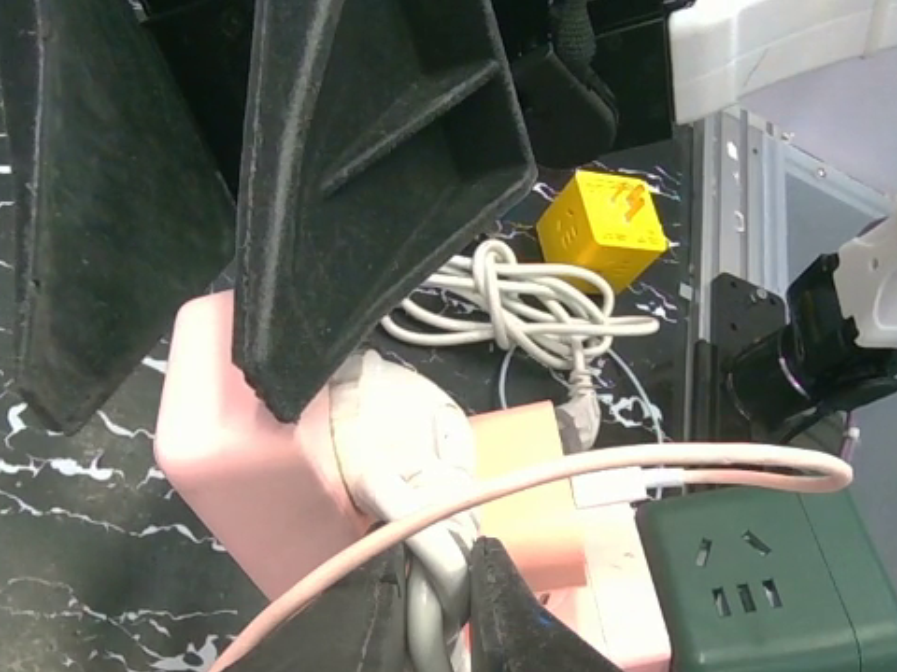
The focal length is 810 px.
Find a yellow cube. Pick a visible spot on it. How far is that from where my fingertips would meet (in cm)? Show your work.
Where the fingertips would meet: at (437, 548), depth ~ 14.9 cm
Yellow cube: at (600, 230), depth ~ 52.9 cm
Forward = object depth - fingertip depth = 52.9 - 14.9 = 38.0 cm
Right of the fingertips ~ 10.1 cm
Down from the fingertips ~ -16.3 cm
Straight-line distance = sqrt(forward**2 + right**2 + down**2) = sqrt(38.0**2 + 10.1**2 + (-16.3)**2) = 42.6 cm
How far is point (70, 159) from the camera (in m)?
0.148
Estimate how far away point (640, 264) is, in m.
0.554
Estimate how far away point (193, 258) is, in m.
0.179
